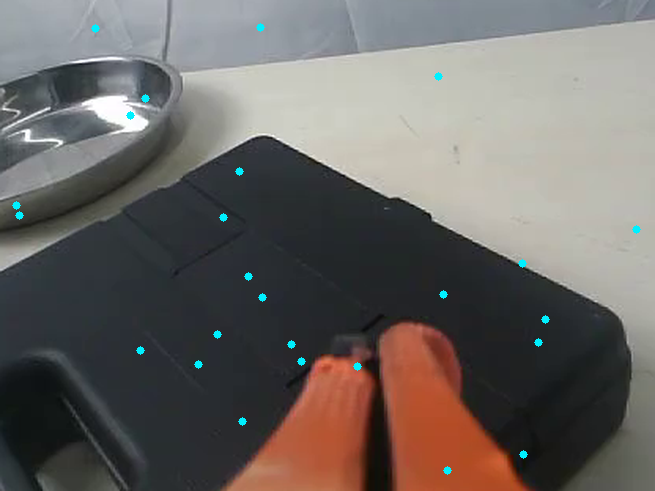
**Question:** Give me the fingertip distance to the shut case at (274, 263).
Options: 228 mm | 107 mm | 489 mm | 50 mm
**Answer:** 228 mm

